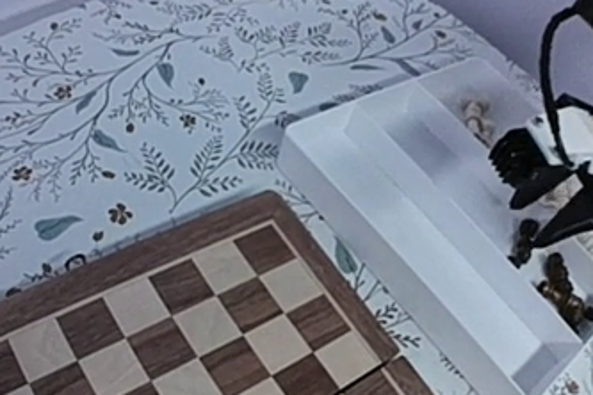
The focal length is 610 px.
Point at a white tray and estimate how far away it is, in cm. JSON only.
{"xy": [390, 166], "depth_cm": 48.4}
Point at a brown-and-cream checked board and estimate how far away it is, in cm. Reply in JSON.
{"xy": [193, 385], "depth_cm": 32.5}
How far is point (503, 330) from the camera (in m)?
0.433
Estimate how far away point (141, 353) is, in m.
0.326
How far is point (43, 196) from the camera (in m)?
0.391
